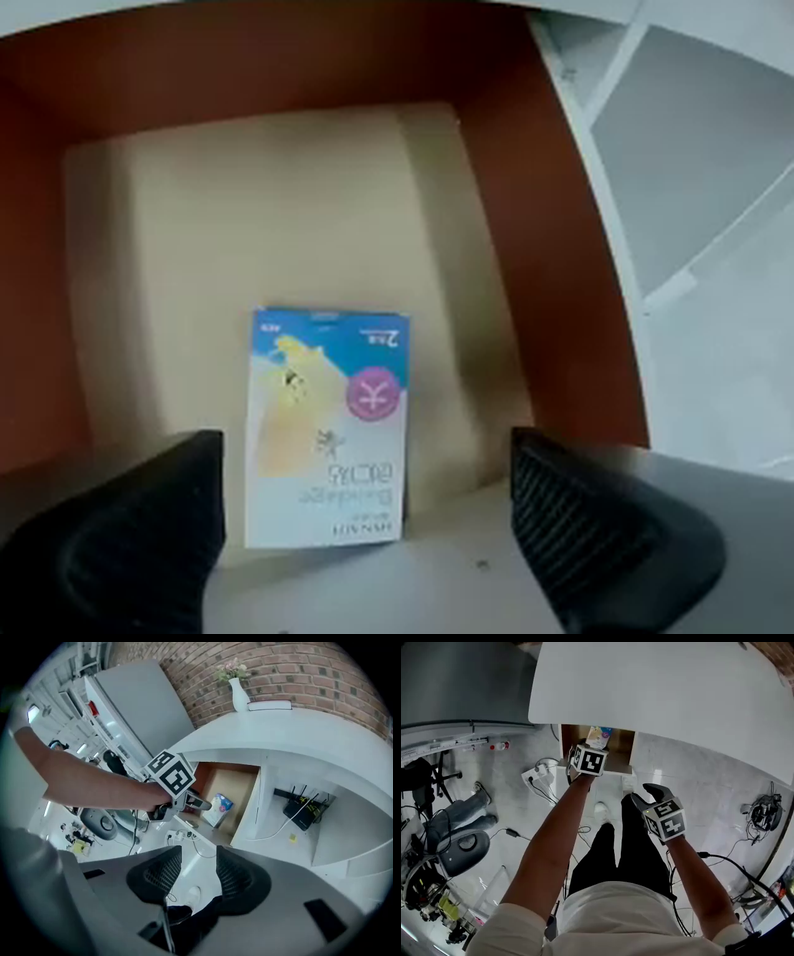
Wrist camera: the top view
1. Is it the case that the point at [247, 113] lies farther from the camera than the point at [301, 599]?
Yes
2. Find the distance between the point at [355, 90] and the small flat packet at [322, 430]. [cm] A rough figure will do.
Around 21 cm
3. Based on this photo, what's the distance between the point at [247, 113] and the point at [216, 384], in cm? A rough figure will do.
Around 18 cm
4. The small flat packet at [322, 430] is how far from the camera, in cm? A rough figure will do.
Around 20 cm
